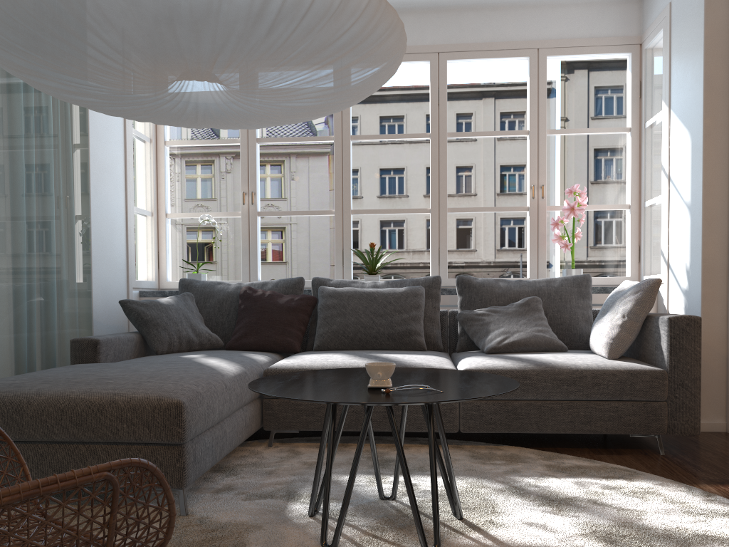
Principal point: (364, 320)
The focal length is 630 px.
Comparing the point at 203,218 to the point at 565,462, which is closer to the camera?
the point at 565,462

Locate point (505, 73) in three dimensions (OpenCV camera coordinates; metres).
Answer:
(5.95, -10.40, 26.51)

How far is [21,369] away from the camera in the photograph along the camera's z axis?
10.1 feet

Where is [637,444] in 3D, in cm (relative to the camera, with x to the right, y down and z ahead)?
(137, 62, 316)

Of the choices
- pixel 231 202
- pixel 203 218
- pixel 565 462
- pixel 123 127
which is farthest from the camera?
pixel 231 202

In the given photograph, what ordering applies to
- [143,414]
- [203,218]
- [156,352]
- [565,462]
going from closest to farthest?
[143,414], [565,462], [156,352], [203,218]

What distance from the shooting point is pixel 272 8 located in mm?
1703

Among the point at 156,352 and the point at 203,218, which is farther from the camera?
the point at 203,218

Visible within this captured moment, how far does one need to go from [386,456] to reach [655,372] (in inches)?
51.3

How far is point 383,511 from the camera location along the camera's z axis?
2.14 metres

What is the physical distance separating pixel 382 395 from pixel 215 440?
971 millimetres

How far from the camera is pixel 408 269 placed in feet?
195

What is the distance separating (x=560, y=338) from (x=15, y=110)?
10.2ft

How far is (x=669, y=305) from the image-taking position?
387 cm

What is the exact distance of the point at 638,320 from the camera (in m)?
3.10

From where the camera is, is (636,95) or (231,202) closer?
(636,95)

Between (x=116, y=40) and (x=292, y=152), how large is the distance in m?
61.2

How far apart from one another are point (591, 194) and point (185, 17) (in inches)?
2120

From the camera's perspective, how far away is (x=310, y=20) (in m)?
1.78

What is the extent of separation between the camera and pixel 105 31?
1740 millimetres

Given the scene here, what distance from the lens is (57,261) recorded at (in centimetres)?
337

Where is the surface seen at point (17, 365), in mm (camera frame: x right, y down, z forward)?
(-1673, 216, 3036)

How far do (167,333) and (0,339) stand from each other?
85 cm
